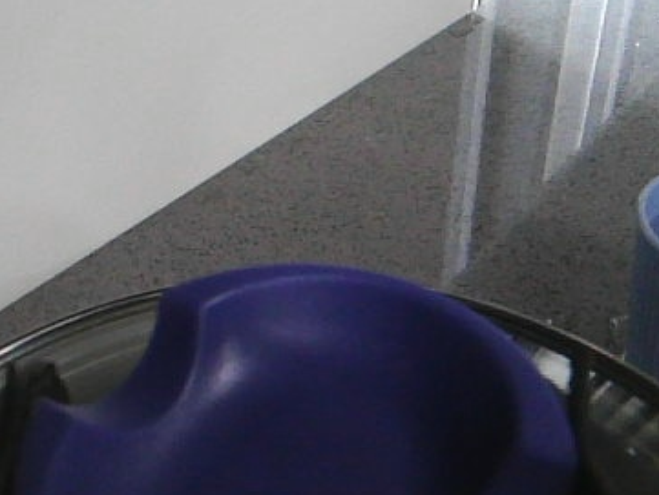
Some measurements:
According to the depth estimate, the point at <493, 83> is 63.2 cm from the camera.
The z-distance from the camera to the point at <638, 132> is 58.0 cm.
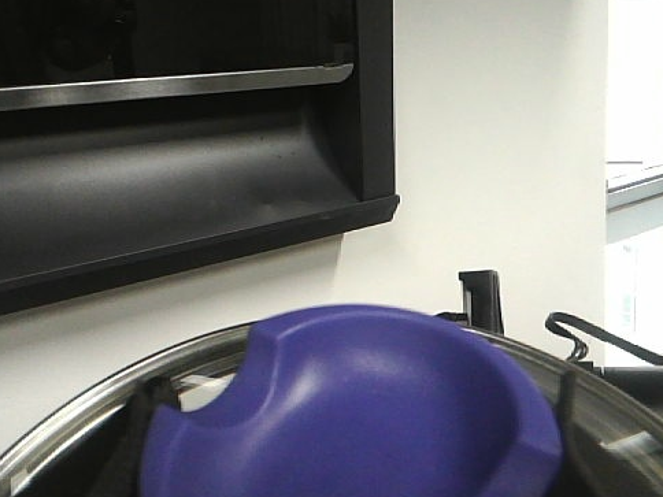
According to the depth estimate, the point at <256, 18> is 48.2 cm from the camera.
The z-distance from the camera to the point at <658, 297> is 171.8 cm.
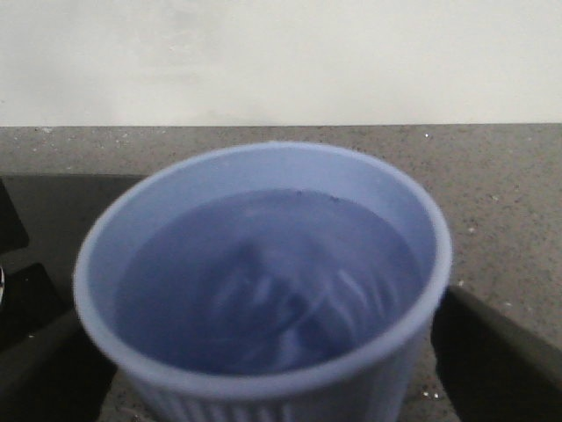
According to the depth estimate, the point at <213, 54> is 37.7 cm from the camera.
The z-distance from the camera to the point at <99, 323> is 8.5 cm.
